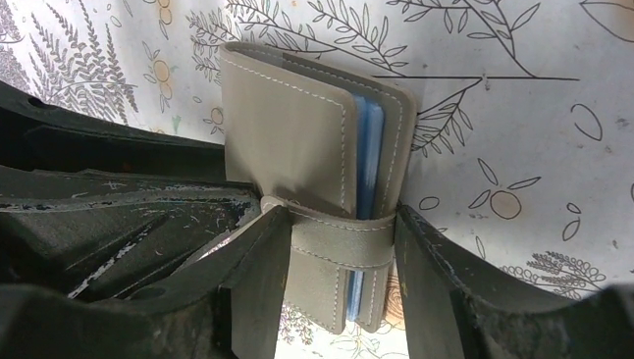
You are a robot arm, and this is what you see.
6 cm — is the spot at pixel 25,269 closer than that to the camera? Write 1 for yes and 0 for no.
0

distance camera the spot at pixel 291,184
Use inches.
5.9 in, roughly.

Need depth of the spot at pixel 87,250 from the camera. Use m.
Its depth is about 0.150 m.

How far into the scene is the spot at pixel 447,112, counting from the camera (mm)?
Looks like 126 mm.

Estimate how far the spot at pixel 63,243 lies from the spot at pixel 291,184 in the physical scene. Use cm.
It comes to 7.7 cm.

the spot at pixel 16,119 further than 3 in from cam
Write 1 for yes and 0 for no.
1

